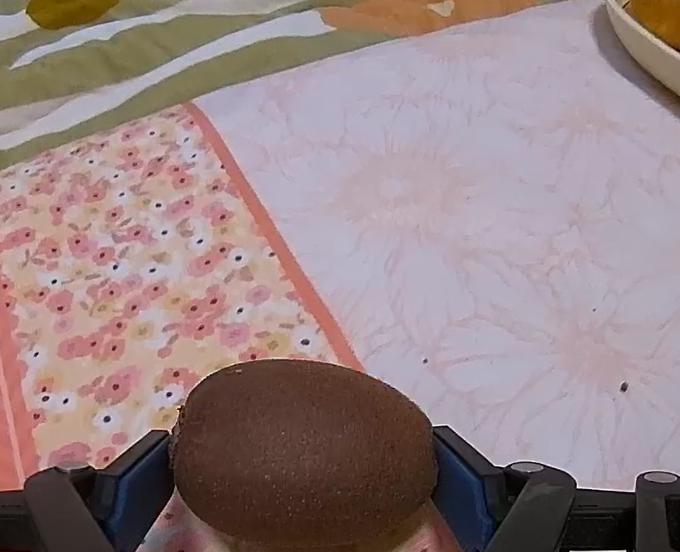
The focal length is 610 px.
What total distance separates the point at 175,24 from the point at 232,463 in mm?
663

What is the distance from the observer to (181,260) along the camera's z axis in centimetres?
22.2

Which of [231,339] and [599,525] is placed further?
[231,339]

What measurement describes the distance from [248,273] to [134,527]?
119 millimetres

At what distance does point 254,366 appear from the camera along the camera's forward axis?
0.146 m

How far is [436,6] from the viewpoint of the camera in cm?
68.9

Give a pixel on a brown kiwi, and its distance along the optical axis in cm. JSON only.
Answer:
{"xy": [304, 460], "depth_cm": 12.7}

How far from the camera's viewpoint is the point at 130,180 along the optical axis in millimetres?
252

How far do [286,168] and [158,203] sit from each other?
0.179ft

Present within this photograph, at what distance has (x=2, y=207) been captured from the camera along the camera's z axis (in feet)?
0.794

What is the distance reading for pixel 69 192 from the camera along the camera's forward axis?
0.246 m

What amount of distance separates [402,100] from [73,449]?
206 mm

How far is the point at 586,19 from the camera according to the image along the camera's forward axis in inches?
13.25

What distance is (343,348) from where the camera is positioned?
0.643 feet

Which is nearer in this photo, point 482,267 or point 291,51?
point 482,267

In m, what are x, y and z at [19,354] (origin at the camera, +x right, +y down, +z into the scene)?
(-0.115, 0.028, 0.197)

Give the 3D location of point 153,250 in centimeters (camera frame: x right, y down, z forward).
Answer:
(-7.1, -1.0, 22.6)

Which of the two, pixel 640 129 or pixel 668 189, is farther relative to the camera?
pixel 640 129
